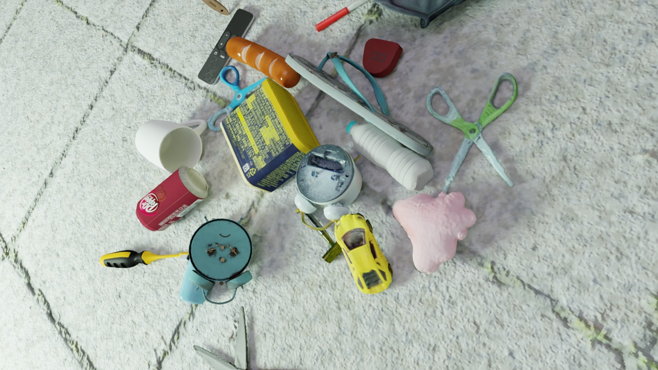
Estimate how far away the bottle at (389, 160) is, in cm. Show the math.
Opposite edges: (348, 124), (427, 182)
Real size parallel to the image plane ~ 13.0 cm
Apparent size = sqrt((427 - 348)**2 + (182 - 124)**2) = 98 px
Focal length ~ 470 px
Distance from the camera = focal length * real size / apparent size = 470 * 13.0 / 98 = 62.3 cm
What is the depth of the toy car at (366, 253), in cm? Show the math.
Opposite edges: (344, 215), (381, 291)
Real size parallel to the image plane ~ 10.8 cm
Apparent size = sqrt((381 - 344)**2 + (291 - 215)**2) = 85 px
Distance from the camera = focal length * real size / apparent size = 470 * 10.8 / 85 = 59.7 cm
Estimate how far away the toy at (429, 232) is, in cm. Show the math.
Opposite edges: (403, 198), (434, 272)
Real size parallel to the image plane ~ 9.6 cm
Apparent size = sqrt((434 - 403)**2 + (272 - 198)**2) = 80 px
Distance from the camera = focal length * real size / apparent size = 470 * 9.6 / 80 = 56.4 cm
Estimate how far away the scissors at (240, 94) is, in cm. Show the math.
Opposite edges: (263, 77), (215, 131)
Real size parallel to the image plane ~ 12.2 cm
Apparent size = sqrt((263 - 215)**2 + (131 - 77)**2) = 72 px
Distance from the camera = focal length * real size / apparent size = 470 * 12.2 / 72 = 79.6 cm
